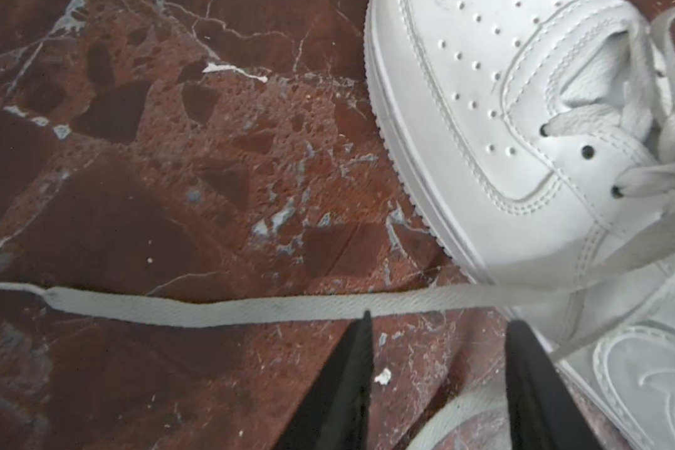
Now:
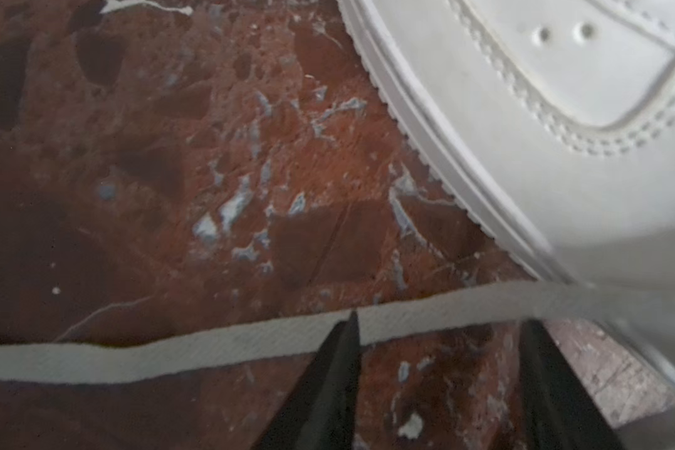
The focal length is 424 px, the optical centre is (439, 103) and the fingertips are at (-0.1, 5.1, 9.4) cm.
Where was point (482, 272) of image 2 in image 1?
[441, 279]
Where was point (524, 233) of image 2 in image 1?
[470, 254]
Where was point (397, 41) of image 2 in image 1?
[409, 131]
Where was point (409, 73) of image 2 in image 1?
[414, 150]
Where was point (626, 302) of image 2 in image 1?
[519, 296]
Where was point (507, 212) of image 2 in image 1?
[462, 240]
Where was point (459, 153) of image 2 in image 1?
[438, 201]
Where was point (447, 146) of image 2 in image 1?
[431, 196]
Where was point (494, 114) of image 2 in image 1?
[461, 183]
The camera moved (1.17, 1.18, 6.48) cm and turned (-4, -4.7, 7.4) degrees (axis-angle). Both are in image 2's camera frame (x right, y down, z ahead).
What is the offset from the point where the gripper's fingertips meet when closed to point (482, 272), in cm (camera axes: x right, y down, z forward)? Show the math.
Match in image 1: (441, 279)
Lens distortion: small, but non-square pixels can throw off triangulation
Estimated depth ≈ 11.4 cm
Right of the camera ≈ 1.2 cm
Down from the camera ≈ 4.3 cm
From the fingertips = (right, down, depth) - fingertips = (1.2, 4.3, 11.4) - (-0.1, 5.1, 9.4) = (1.3, -0.8, 2.0) cm
Would closing now pinch that exact spot? no
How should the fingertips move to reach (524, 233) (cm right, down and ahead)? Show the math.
Match in image 1: (470, 254)
Lens distortion: small, but non-square pixels can throw off triangulation
Estimated depth ≈ 8.7 cm
Right of the camera ≈ 1.8 cm
Down from the camera ≈ 2.5 cm
From the fingertips = (right, down, depth) - fingertips = (1.8, 2.5, 8.7) - (-0.1, 5.1, 9.4) = (1.9, -2.6, -0.7) cm
Would closing now pinch that exact spot? no
